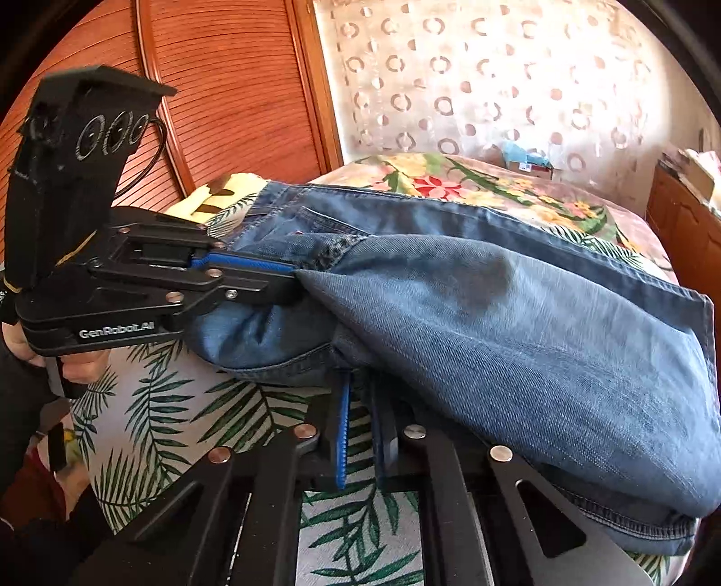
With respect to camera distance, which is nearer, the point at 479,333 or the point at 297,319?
the point at 479,333

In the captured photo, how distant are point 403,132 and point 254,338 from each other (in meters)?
1.995

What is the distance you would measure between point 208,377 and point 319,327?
97 mm

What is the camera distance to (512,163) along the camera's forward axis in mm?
1310

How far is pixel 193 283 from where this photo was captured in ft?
0.320

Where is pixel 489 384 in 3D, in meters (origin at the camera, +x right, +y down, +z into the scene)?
(0.045, 0.026, 0.086)

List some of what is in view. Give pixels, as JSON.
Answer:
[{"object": "patterned curtain", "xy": [473, 77]}]

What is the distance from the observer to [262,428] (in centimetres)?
13.9

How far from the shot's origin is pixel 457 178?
983 mm

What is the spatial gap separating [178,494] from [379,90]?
212.2 cm

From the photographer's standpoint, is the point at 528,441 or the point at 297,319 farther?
the point at 297,319

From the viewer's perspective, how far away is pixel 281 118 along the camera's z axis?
0.871m

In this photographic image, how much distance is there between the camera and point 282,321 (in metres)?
0.137

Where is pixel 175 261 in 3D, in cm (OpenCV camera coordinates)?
(-9.8, -2.5, 12.6)

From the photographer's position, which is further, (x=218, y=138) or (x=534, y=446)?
(x=218, y=138)

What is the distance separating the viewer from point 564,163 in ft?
3.968

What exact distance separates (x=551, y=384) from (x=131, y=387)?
0.268 m

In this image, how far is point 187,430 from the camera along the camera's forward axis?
0.454 feet
